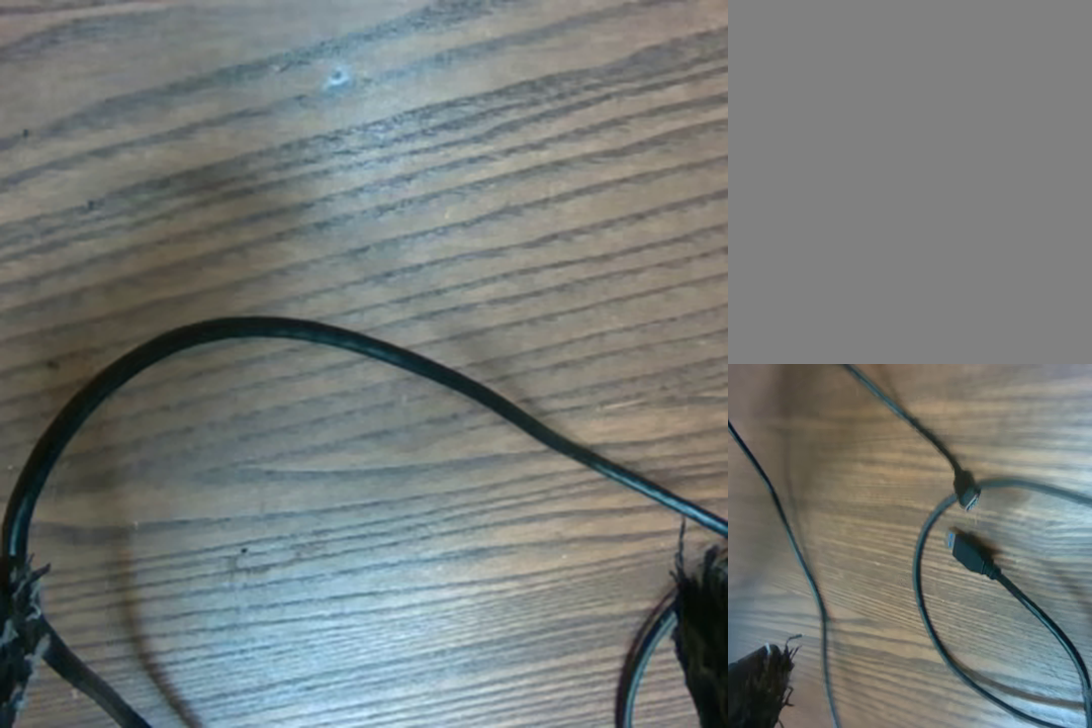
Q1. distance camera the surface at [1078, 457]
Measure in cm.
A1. Around 16.1 cm.

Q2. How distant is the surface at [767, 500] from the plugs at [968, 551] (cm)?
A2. About 23.1 cm.

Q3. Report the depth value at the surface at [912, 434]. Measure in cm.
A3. Close to 22.4 cm.

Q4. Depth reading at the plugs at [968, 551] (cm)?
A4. 19.7 cm or so.

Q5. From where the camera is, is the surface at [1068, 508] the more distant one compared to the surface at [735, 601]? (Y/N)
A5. N

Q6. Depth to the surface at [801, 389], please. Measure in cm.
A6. 29.1 cm, roughly.

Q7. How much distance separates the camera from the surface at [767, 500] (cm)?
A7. It's roughly 34.0 cm from the lens.

